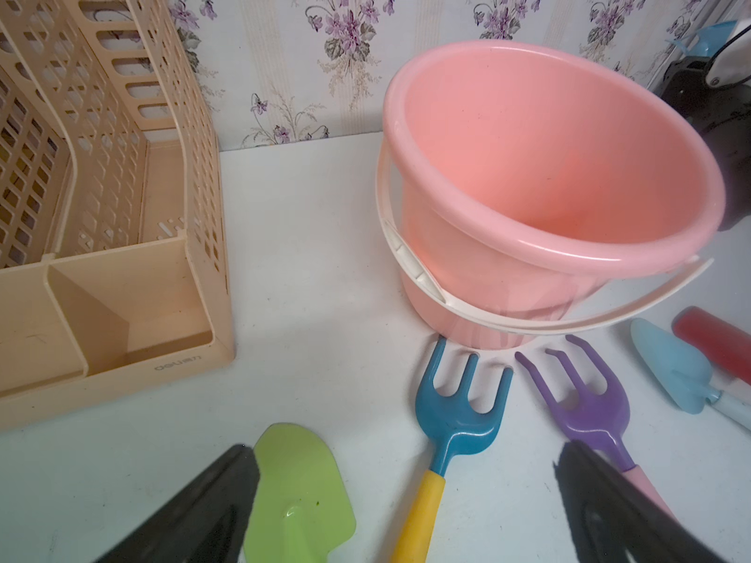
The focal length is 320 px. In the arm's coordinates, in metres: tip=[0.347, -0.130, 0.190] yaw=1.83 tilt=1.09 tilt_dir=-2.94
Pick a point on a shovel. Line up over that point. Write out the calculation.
Shovel: pixel (679, 364)
Spot straight below the gripper: (382, 493)
Error right in the image ≈ 0.293 m
Error up in the image ≈ 0.103 m
Image right, in the arm's axes = (cos(yaw), sin(yaw)) = (cos(1.83), sin(1.83)) = (-0.256, 0.967)
Image up, in the arm's axes = (-sin(yaw), cos(yaw)) = (-0.967, -0.256)
Move = error right × image right + error up × image up = 0.293 × (-0.256, 0.967) + 0.103 × (-0.967, -0.256) = (-0.175, 0.257) m
Goal = tip + move = (0.347, -0.130) + (-0.175, 0.257) = (0.172, 0.127) m
Length of the move = √((-0.175)² + 0.257²) = 0.311 m
Lined up already (within 0.02 m)? 0.311 ≥ 0.02, so no
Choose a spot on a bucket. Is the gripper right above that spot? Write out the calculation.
Bucket: pixel (563, 188)
Spot straight below the gripper: (382, 493)
Error right in the image ≈ 0.161 m
Error up in the image ≈ 0.232 m
Image right, in the arm's axes = (cos(yaw), sin(yaw)) = (cos(1.83), sin(1.83)) = (-0.256, 0.967)
Image up, in the arm's axes = (-sin(yaw), cos(yaw)) = (-0.967, -0.256)
Move = error right × image right + error up × image up = 0.161 × (-0.256, 0.967) + 0.232 × (-0.967, -0.256) = (-0.266, 0.096) m
Goal = tip + move = (0.347, -0.130) + (-0.266, 0.096) = (0.081, -0.034) m
Length of the move = √((-0.266)² + 0.096²) = 0.283 m
Lined up (within 0.02 m)? 0.283 ≥ 0.02, so no
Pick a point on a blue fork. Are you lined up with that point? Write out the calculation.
Blue fork: pixel (460, 430)
Spot straight below the gripper: (382, 493)
Error right in the image ≈ 0.059 m
Error up in the image ≈ 0.038 m
Image right, in the arm's axes = (cos(yaw), sin(yaw)) = (cos(1.83), sin(1.83)) = (-0.256, 0.967)
Image up, in the arm's axes = (-sin(yaw), cos(yaw)) = (-0.967, -0.256)
Move = error right × image right + error up × image up = 0.059 × (-0.256, 0.967) + 0.038 × (-0.967, -0.256) = (-0.052, 0.047) m
Goal = tip + move = (0.347, -0.130) + (-0.052, 0.047) = (0.295, -0.083) m
Length of the move = √((-0.052)² + 0.047²) = 0.070 m
Lined up (within 0.02 m)? 0.070 ≥ 0.02, so no
